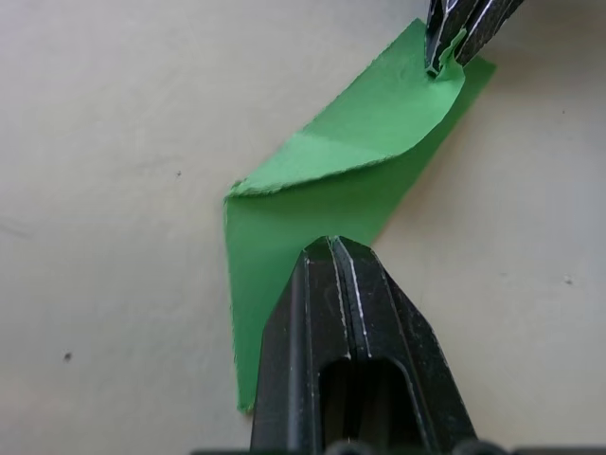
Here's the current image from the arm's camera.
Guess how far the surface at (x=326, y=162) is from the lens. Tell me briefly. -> The surface at (x=326, y=162) lies at roughly 10.5cm from the camera.
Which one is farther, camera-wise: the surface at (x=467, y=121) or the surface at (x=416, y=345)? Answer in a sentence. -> Seen from the camera, of the surface at (x=467, y=121) and the surface at (x=416, y=345) the further one is the surface at (x=467, y=121).
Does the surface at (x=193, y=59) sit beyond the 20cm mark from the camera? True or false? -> false
